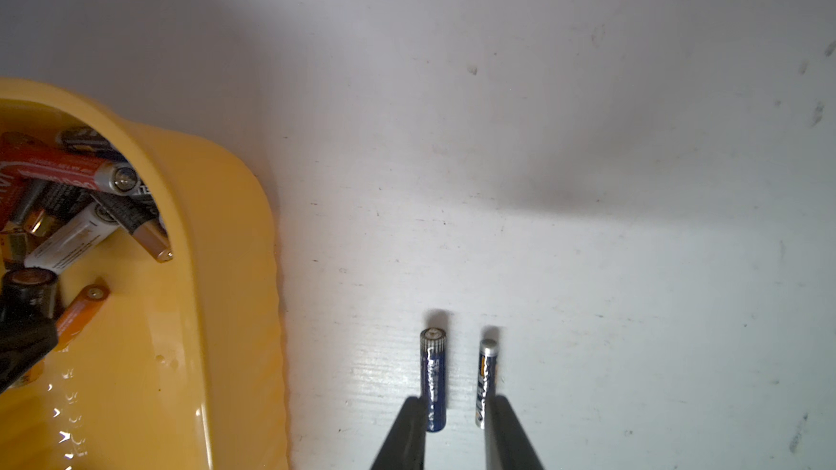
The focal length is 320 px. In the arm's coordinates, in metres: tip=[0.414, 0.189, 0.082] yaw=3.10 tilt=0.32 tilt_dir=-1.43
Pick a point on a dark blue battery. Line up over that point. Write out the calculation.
Dark blue battery: pixel (433, 338)
Going straight down, the gripper lands at: (459, 317)
Offset right in the picture ≈ -0.012 m
Offset up in the picture ≈ -0.006 m
Picture right, in the arm's axes = (cos(yaw), sin(yaw)) = (cos(3.10), sin(3.10)) = (-0.999, 0.042)
Picture up, in the arm's axes = (-sin(yaw), cos(yaw)) = (-0.042, -0.999)
Move = offset right · picture right + offset up · picture up = -0.012 · (-0.999, 0.042) + (-0.006) · (-0.042, -0.999) = (0.012, 0.005) m
Target = tip + move = (0.414, 0.189) + (0.012, 0.005) = (0.426, 0.194) m
Length of the move = √(0.012² + 0.005²) = 0.013 m
Lined up before the move (within 0.02 m)? 0.013 < 0.02, so yes
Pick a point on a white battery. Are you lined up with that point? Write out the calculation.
White battery: pixel (86, 230)
Going straight down, the gripper lands at: (459, 317)
Offset right in the picture ≈ -0.178 m
Offset up in the picture ≈ 0.042 m
Picture right, in the arm's axes = (cos(yaw), sin(yaw)) = (cos(3.10), sin(3.10)) = (-0.999, 0.042)
Picture up, in the arm's axes = (-sin(yaw), cos(yaw)) = (-0.042, -0.999)
Move = offset right · picture right + offset up · picture up = -0.178 · (-0.999, 0.042) + 0.042 · (-0.042, -0.999) = (0.176, -0.049) m
Target = tip + move = (0.414, 0.189) + (0.176, -0.049) = (0.590, 0.140) m
Length of the move = √(0.176² + (-0.049)²) = 0.183 m
Lined up (within 0.02 m)? 0.183 ≥ 0.02, so no
